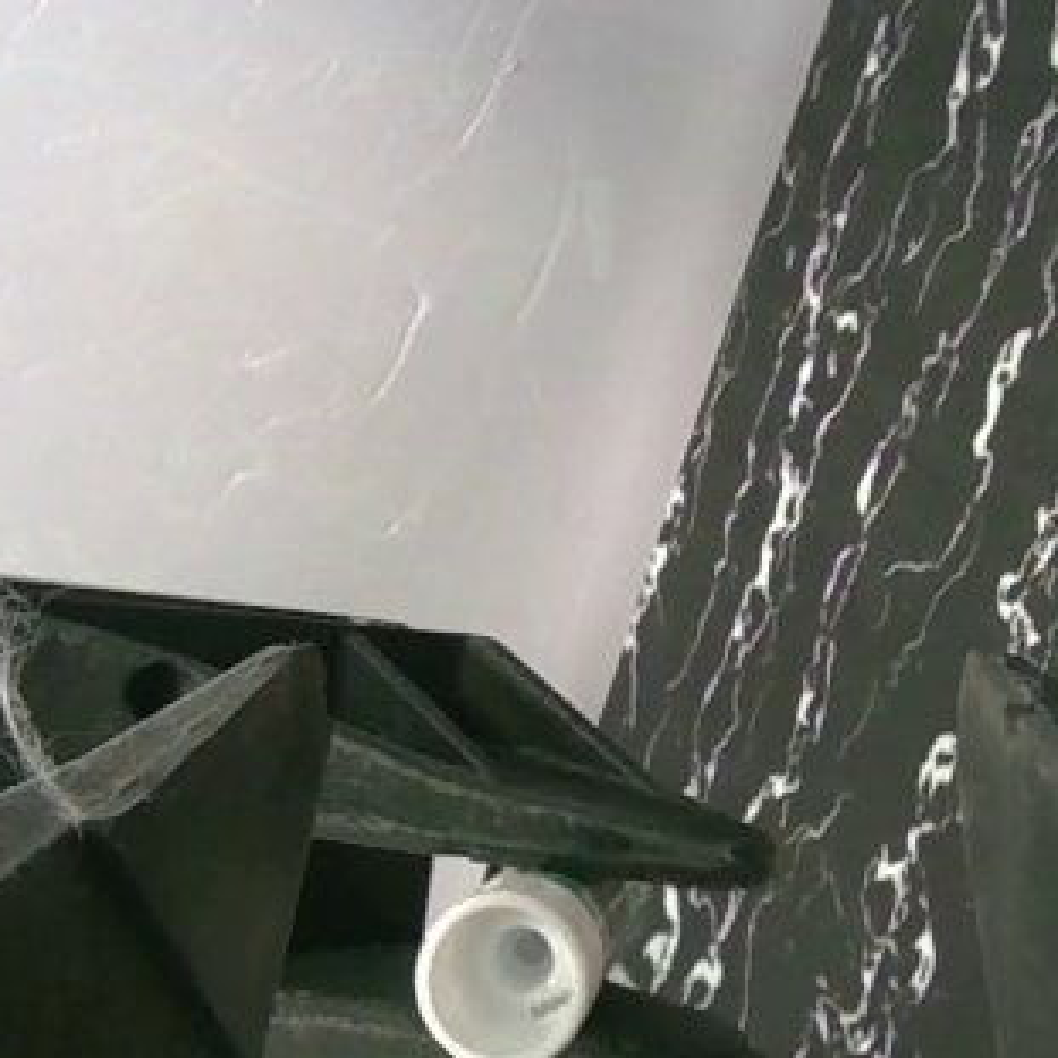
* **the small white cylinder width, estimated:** 0.022 metres
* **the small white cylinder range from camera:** 0.168 metres
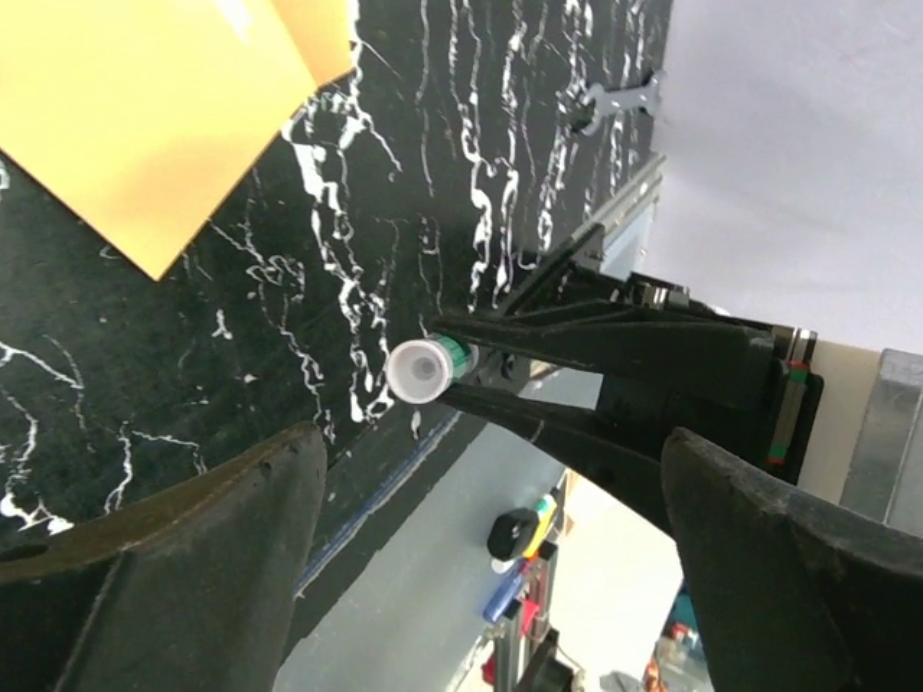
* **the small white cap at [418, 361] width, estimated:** 0.020 metres
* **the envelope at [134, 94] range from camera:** 0.209 metres
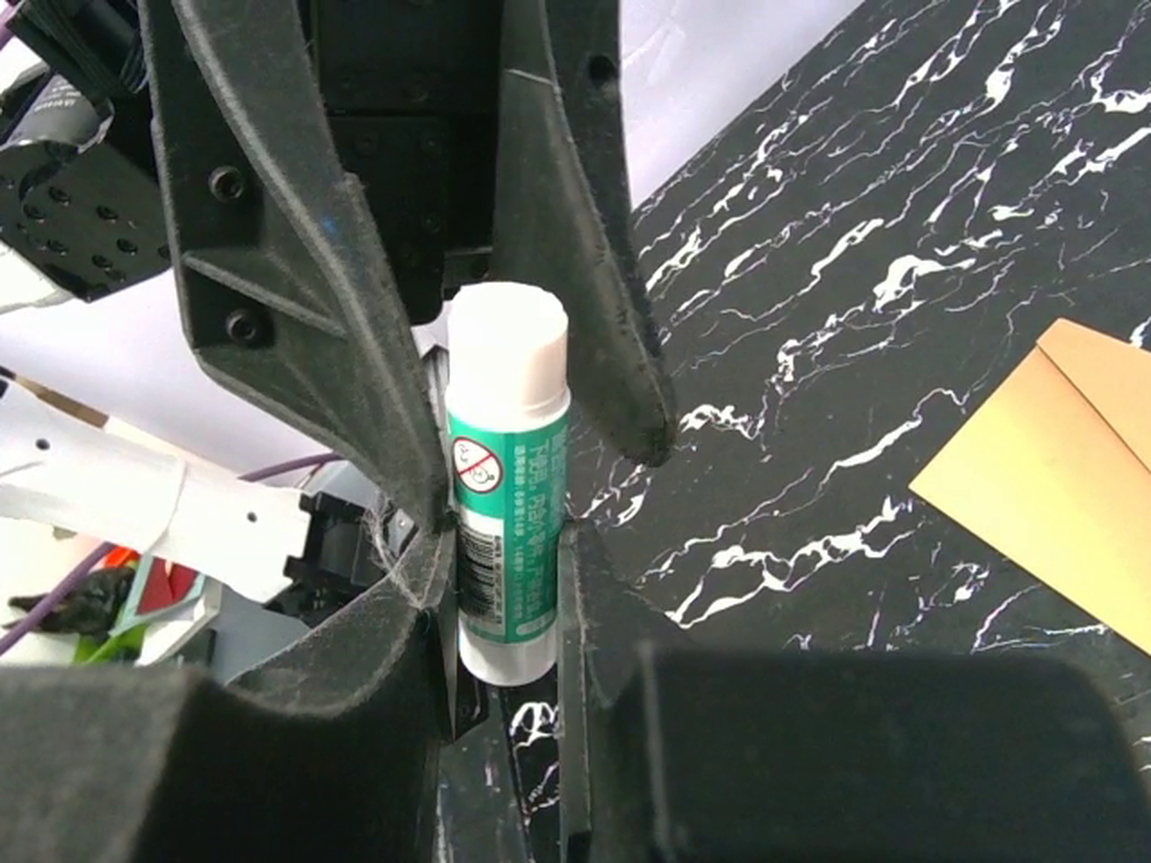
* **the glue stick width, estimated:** 0.017 metres
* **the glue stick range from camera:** 0.112 metres
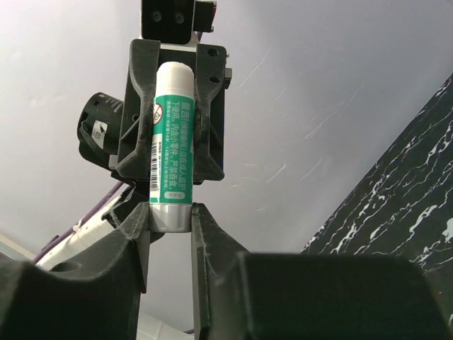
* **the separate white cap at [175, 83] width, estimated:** 0.017 metres
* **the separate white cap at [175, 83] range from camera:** 0.137 metres
